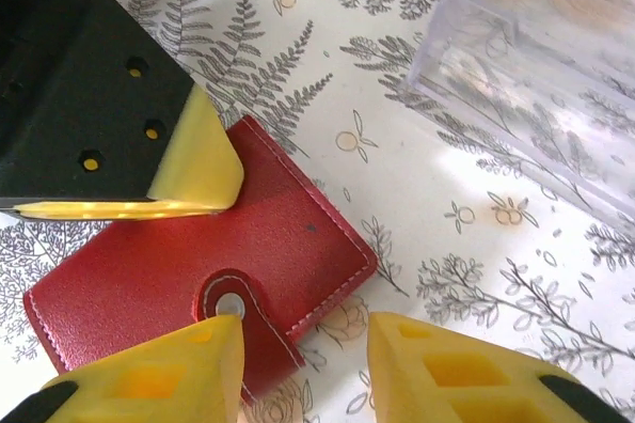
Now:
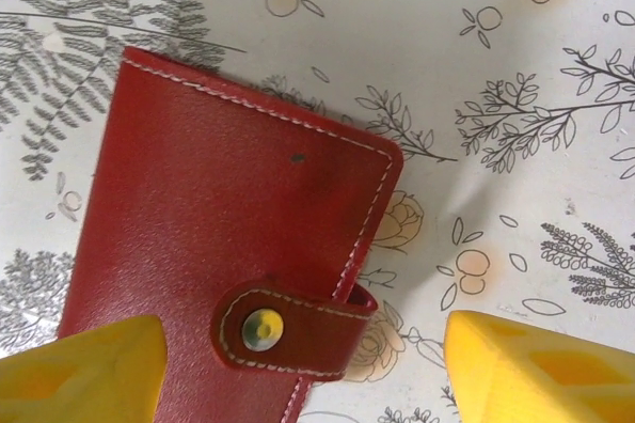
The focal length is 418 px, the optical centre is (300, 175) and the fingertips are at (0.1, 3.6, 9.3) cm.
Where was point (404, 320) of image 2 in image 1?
[313, 406]
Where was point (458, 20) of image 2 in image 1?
[446, 206]
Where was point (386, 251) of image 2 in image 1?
[329, 339]
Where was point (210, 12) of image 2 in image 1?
[300, 125]
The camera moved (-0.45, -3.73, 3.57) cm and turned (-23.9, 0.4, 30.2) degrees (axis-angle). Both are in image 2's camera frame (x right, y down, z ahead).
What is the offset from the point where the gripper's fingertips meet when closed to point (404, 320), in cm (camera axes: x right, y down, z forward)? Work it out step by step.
Same point in image 1: (313, 406)
Lens distortion: small
Corrected for the turn = (313, 406) rotated by (23.9, -0.4, -30.2) degrees = (368, 187)
Shift in y = 187 − 320 = -133 px
Pixels from centre = 187 − 175 = 12 px
Depth = (focal length × move down − pixels from centre × move ahead) / shift = (418 × (-3.73) − 12 × 3.57) / (-133) = (-1559.14 − 42.84) / (-133) = -1601.98 / (-133) = 12.0 cm
Right of the camera = (x − centre x) × depth / focal length = (404 − 300) × 12.0 / 418 = 3.0 cm
Down from the camera = (y − centre y) × depth / focal length = (320 − 175) × 12.0 / 418 = 4.2 cm
From the fingertips = (right, down, depth) − fingertips = (3.0, 4.2, 12.0) − (0.1, 3.6, 9.3) = (2.9, 0.6, 2.7) cm
If I closed now, would that point be between the fingertips? no
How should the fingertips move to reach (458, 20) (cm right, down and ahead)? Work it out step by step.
Same point in image 1: (446, 206)
Lens distortion: small
Corrected for the turn = (446, 206) rotated by (23.9, -0.4, -30.2) degrees = (404, -54)
Shift in y = -54 − 20 = -74 px
Pixels from centre = -54 − 175 = -229 px
Depth = (focal length × move down − pixels from centre × move ahead) / shift = (418 × (-3.73) − (-229) × 3.57) / (-74) = (-1559.14 − (-817.53)) / (-74) = -741.61 / (-74) = 10.0 cm
Right of the camera = (x − centre x) × depth / focal length = (458 − 300) × 10.0 / 418 = 3.8 cm
Down from the camera = (y − centre y) × depth / focal length = (20 − 175) × 10.0 / 418 = -3.7 cm
From the fingertips = (right, down, depth) − fingertips = (3.8, -3.7, 10.0) − (0.1, 3.6, 9.3) = (3.7, -7.3, 0.7) cm
If I closed now, would that point be between the fingertips? no
